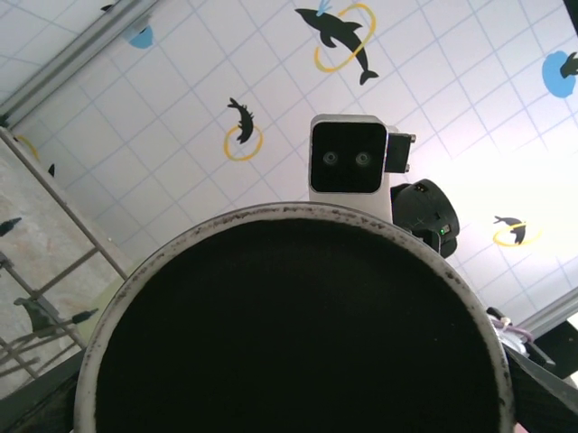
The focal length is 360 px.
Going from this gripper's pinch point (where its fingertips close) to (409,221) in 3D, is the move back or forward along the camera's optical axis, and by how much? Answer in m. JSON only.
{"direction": "forward", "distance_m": 0.187}

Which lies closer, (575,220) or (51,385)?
(51,385)

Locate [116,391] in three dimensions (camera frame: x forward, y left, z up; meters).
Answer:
(0.077, 0.038, -0.038)

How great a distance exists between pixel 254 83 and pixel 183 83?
0.424ft

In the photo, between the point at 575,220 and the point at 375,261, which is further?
the point at 575,220

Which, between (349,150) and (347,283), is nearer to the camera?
(347,283)

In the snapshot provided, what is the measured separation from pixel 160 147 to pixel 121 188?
114 mm

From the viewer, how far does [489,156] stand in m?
0.73

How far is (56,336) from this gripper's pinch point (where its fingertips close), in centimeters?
43.5

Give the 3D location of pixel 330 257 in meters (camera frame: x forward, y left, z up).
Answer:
(0.084, -0.010, -0.009)

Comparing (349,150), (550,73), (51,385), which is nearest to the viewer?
(51,385)

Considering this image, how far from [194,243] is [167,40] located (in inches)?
26.29

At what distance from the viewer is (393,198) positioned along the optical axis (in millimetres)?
294

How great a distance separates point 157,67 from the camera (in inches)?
25.09

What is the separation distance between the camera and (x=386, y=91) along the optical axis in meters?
0.68

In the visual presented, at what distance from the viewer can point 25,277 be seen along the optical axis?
0.43 metres

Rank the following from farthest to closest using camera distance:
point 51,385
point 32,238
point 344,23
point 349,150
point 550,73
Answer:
point 550,73 > point 344,23 > point 32,238 > point 349,150 > point 51,385

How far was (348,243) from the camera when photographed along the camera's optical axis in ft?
0.27

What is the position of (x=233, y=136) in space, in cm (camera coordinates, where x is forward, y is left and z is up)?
(68.2, 10.5, 15.7)

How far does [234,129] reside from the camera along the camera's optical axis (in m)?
0.68

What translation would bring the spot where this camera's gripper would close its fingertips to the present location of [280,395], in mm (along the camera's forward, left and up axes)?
(-10, 3, -10)

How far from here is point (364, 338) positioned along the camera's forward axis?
8.6cm

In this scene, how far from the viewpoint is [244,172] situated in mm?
701

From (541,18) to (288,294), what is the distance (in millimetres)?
850

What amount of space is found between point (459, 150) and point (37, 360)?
770 mm

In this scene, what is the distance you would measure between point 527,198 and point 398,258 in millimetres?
849

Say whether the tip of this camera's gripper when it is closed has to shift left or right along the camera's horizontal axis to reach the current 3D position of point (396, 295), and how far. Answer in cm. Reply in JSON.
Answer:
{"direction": "right", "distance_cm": 2.5}
